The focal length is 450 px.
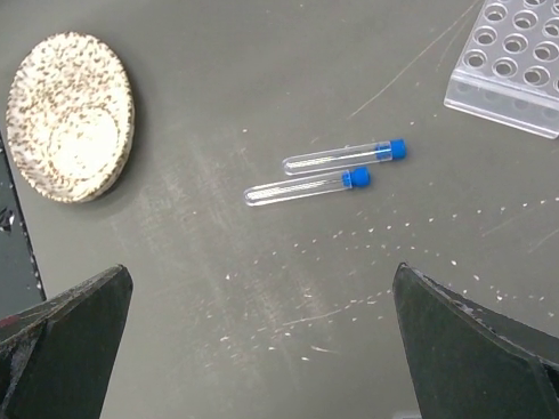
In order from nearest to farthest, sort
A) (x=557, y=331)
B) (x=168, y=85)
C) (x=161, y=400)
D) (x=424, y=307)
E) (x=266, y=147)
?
(x=424, y=307) < (x=557, y=331) < (x=161, y=400) < (x=266, y=147) < (x=168, y=85)

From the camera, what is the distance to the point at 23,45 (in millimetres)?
416

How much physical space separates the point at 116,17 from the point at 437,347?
0.403m

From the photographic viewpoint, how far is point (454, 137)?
0.308 m

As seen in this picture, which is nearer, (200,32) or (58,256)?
(58,256)

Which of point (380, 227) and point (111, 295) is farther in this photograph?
point (380, 227)

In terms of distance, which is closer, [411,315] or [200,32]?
[411,315]

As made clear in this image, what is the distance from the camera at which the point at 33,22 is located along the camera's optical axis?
423mm

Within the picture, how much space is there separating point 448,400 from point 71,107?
1.211 ft

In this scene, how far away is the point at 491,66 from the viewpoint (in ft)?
0.928

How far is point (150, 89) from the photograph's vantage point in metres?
0.371

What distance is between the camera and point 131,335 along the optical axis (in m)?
0.309

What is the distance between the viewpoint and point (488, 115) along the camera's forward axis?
30.3cm

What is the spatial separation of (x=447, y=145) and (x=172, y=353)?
235 mm

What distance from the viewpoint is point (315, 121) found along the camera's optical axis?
33.2 cm

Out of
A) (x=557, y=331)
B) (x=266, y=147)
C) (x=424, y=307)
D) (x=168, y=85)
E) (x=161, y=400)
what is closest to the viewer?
(x=424, y=307)

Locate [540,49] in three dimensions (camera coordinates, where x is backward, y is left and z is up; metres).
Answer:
(-0.282, -0.163, 0.100)

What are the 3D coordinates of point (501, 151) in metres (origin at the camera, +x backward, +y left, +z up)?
(-0.299, -0.148, 0.039)

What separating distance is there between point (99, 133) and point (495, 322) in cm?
33.7

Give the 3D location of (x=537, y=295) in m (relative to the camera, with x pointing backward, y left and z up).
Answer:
(-0.268, -0.155, -0.051)

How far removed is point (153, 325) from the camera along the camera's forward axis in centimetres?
30.8

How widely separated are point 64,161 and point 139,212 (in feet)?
0.271

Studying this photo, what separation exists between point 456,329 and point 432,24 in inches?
11.75
